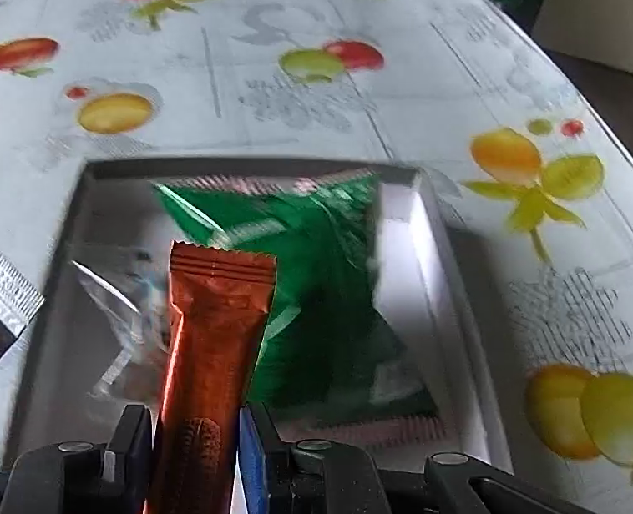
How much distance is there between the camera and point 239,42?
502 millimetres

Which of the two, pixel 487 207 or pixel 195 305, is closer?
pixel 195 305

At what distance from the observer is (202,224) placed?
231 mm

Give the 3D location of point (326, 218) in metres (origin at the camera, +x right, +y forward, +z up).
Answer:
(0.004, 0.238, 0.015)

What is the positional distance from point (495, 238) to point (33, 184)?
287 millimetres

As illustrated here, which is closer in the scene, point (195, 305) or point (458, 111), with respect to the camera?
point (195, 305)

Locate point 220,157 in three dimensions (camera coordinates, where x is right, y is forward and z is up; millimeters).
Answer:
(-52, 337, 55)

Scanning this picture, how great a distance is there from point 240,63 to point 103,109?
0.118m

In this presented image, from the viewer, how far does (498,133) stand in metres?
0.440

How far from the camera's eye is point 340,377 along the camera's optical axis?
0.226 metres

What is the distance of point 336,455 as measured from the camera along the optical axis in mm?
99

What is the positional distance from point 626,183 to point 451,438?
0.224 meters

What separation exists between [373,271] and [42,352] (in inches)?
5.65

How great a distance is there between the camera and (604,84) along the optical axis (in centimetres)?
210.4

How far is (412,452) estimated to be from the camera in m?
0.262

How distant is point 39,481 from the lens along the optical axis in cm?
8.1

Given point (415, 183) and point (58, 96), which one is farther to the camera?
point (58, 96)

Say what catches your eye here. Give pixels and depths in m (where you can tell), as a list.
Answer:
- long red-orange snack stick [205, 407]: 0.141 m
- white box [456, 282]: 0.293 m
- green bag [310, 299]: 0.216 m
- clear packet [126, 315]
